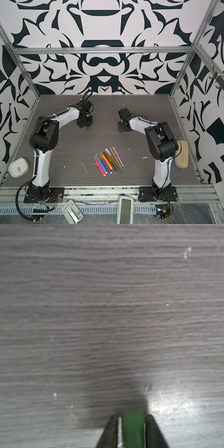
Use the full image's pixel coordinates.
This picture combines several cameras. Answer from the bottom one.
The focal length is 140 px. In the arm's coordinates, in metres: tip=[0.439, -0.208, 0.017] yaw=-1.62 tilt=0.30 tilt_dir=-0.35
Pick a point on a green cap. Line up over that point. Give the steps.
Green cap: pixel (133, 440)
Where the gripper would land: (129, 425)
Offset right in the image ≈ 0.001 m
Offset up in the image ≈ -0.001 m
Image right, in the arm's axes = (cos(yaw), sin(yaw)) = (cos(-1.62), sin(-1.62)) = (-0.049, -0.999)
Image up, in the arm's axes = (-sin(yaw), cos(yaw)) = (0.999, -0.049)
Move = offset right × image right + offset up × image up = 0.001 × (-0.049, -0.999) + (-0.001) × (0.999, -0.049) = (-0.001, -0.001) m
Target = tip + move = (0.439, -0.208) + (-0.001, -0.001) = (0.438, -0.209) m
Length of the move = √((-0.001)² + (-0.001)²) = 0.001 m
Lined up to begin with (within 0.02 m)? 0.001 < 0.02, so yes
